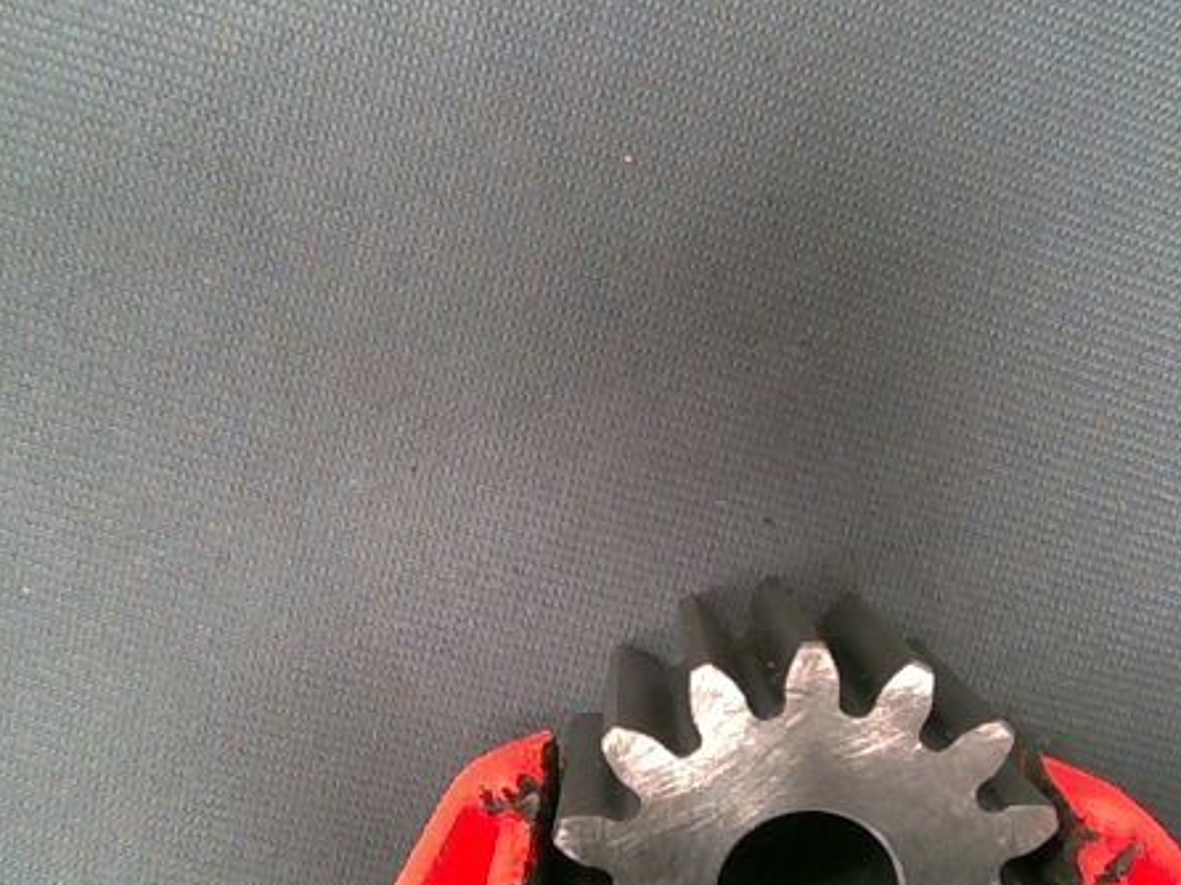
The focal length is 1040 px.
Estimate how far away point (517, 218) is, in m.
0.095
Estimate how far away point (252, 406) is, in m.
0.097
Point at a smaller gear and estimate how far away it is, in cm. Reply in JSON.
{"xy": [803, 806], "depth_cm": 7.8}
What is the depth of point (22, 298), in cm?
9.3
